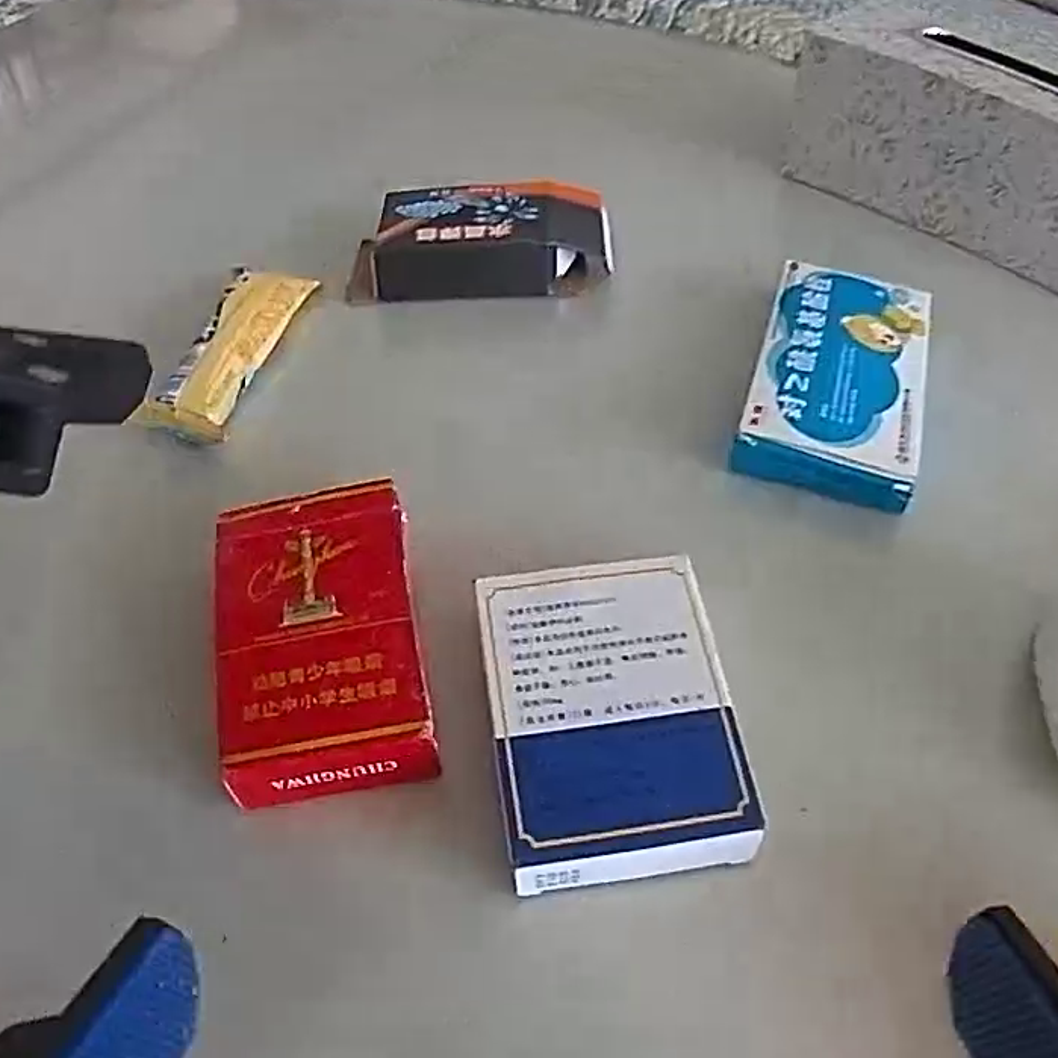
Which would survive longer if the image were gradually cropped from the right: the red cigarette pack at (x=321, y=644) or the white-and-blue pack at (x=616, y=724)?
the red cigarette pack
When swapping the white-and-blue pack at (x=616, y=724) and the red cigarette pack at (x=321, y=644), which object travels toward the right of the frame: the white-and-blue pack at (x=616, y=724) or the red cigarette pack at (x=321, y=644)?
the red cigarette pack
